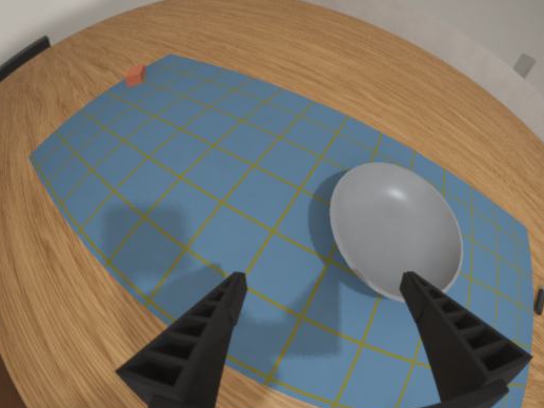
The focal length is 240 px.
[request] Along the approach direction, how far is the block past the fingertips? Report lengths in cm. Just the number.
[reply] 19.1
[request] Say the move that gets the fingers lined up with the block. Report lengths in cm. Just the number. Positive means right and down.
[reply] -24.8, -16.2
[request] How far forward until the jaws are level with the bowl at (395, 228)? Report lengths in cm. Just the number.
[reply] 8.6
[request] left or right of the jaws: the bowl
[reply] right
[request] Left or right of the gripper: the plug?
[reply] right
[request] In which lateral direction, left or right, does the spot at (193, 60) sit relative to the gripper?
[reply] left
